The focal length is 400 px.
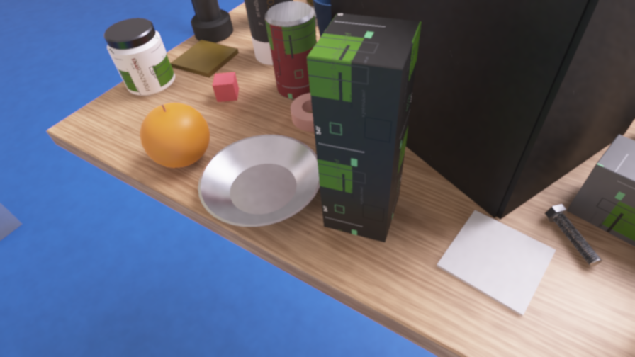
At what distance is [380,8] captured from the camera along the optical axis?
0.434 m

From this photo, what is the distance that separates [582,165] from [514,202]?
125 mm

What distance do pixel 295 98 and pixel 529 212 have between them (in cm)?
34.3

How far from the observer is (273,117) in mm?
572

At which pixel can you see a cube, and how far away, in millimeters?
[225, 86], 587 millimeters

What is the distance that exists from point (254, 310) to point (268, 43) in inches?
36.96

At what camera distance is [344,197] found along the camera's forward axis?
38.7 centimetres

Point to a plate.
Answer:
(259, 180)

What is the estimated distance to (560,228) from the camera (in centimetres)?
41.0

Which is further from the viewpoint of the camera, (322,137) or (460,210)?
(460,210)

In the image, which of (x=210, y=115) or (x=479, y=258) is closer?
(x=479, y=258)

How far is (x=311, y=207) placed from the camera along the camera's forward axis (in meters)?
0.457

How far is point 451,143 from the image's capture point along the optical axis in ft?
1.428

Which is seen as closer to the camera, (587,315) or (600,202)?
(587,315)

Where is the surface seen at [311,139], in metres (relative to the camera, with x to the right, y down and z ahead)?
(-0.008, -0.053, 0.536)

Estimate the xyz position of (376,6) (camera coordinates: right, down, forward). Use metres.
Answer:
(0.065, -0.189, 0.438)

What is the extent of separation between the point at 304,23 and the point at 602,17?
33.2 cm

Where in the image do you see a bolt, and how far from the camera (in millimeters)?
[572,234], 396 millimeters

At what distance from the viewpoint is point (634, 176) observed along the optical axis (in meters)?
0.363

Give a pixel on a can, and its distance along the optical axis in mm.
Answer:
[291,45], 527 mm

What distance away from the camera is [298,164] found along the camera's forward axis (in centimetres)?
49.1
